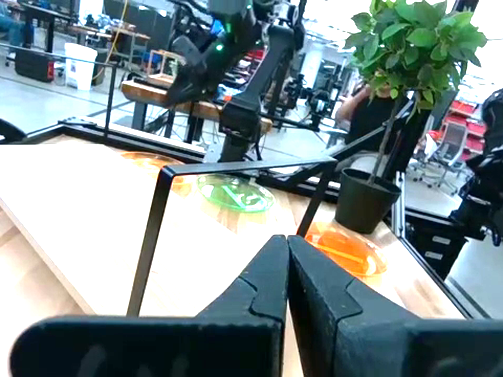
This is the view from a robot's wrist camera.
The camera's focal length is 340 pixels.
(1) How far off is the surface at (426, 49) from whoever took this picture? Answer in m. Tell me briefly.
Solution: The surface at (426, 49) sits about 0.498 metres away.
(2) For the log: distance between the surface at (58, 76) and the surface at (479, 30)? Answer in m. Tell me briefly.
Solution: Around 5.116 metres.
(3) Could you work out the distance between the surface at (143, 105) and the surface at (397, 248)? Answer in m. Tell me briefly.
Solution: roughly 1.505 metres
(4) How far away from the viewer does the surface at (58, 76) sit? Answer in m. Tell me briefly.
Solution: The depth is 4.522 metres.
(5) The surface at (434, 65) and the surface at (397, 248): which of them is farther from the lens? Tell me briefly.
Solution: My answer is the surface at (397, 248).
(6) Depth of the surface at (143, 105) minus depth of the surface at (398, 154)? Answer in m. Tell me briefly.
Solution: Roughly 1.025 metres farther from the camera.
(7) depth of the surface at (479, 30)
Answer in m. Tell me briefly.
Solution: 0.491 metres or so.
